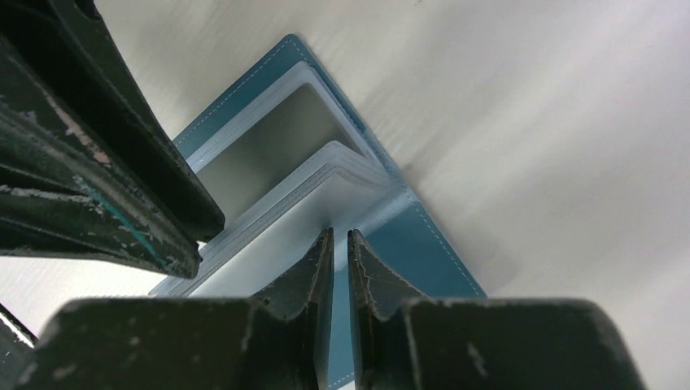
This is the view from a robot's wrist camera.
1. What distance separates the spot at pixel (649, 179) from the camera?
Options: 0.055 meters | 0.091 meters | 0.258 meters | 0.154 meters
0.154 meters
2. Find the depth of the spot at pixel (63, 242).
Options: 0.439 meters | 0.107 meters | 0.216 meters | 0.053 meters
0.107 meters
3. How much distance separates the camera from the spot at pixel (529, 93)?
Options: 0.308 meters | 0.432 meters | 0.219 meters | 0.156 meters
0.156 meters
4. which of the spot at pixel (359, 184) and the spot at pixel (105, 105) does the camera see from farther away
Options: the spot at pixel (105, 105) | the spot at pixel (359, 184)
the spot at pixel (359, 184)
